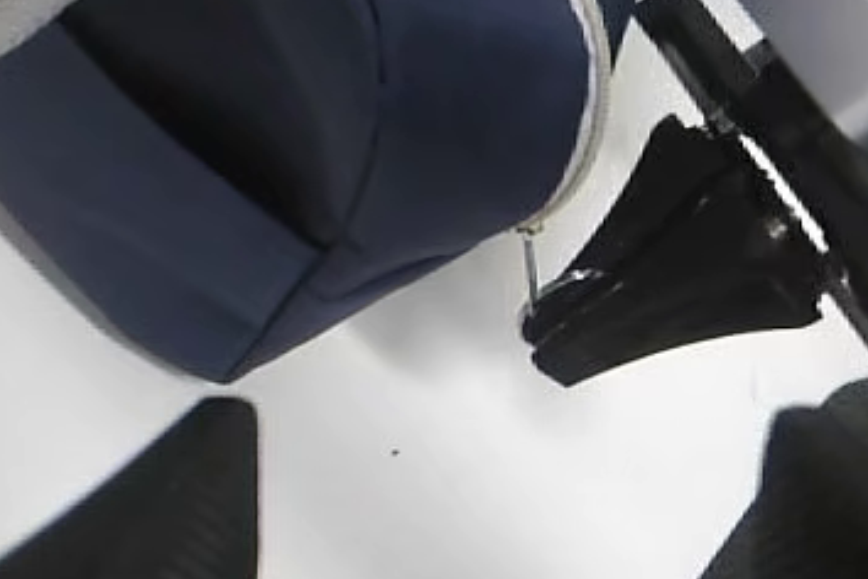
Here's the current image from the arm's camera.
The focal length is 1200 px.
| the bag at (278, 20) vert. offset from the gripper axis, wrist cam | 28mm up. |
| the bag at (278, 20) lateral position vs fingertips | 40mm left. |
| approach-axis distance from fingertips to the bag at (278, 20) | 99mm. |
